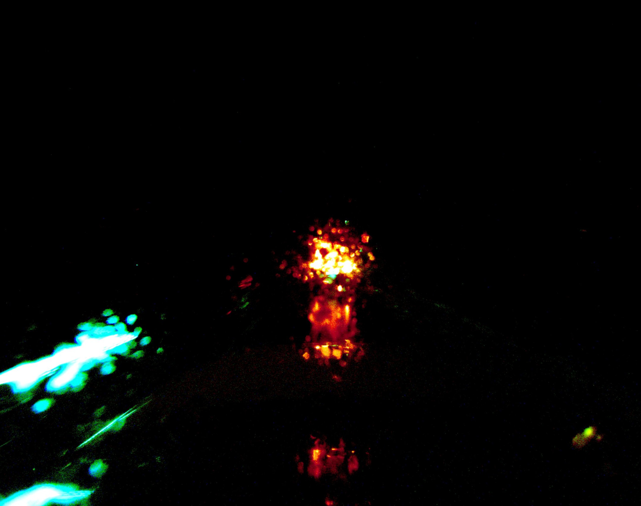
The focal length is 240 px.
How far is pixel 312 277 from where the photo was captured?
422 inches

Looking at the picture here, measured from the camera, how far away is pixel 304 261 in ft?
157

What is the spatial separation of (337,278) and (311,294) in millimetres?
2039

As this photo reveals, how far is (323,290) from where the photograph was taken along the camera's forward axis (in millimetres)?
10413

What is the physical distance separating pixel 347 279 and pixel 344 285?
338 mm

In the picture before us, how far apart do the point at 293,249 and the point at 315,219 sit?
9.56 metres

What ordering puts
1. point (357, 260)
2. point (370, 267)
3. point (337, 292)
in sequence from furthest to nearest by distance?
1. point (357, 260)
2. point (370, 267)
3. point (337, 292)

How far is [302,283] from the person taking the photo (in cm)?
1194

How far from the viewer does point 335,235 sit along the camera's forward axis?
61.6 metres

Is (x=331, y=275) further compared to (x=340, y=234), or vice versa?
(x=340, y=234)

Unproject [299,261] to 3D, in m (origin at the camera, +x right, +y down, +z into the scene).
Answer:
(-4.99, 1.85, 47.51)

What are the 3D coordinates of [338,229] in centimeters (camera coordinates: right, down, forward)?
(339, -569, 6139)

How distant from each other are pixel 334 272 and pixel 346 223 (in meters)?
51.3

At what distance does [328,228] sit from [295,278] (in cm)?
4799

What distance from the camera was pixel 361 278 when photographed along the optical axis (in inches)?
526

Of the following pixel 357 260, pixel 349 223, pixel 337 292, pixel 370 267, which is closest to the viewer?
pixel 337 292

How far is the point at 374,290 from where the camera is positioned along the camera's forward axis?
9137 millimetres

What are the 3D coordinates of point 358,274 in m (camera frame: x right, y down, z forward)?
(2.13, 1.45, 15.18)

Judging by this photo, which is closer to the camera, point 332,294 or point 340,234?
point 332,294

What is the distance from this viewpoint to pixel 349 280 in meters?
10.9

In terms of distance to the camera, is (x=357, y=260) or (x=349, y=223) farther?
(x=349, y=223)

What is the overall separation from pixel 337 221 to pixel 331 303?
51964 millimetres

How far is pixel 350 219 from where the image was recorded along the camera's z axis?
60806 mm
